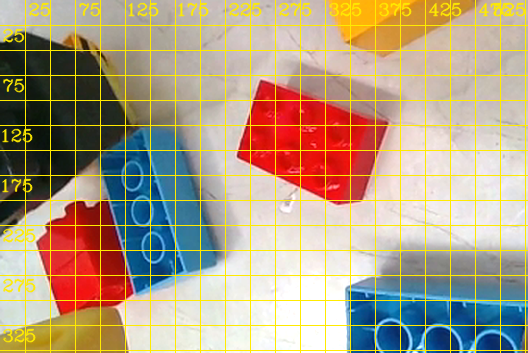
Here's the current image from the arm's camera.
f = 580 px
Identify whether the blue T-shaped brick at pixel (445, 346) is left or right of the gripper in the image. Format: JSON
{"estimate": "right"}
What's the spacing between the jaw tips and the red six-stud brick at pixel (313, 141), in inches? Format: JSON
{"estimate_in": 4.5}
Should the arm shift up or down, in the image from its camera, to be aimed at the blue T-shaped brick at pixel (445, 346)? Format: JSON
{"estimate": "down"}
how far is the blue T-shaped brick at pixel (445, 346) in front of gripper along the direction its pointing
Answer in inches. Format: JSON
{"estimate_in": 2.4}
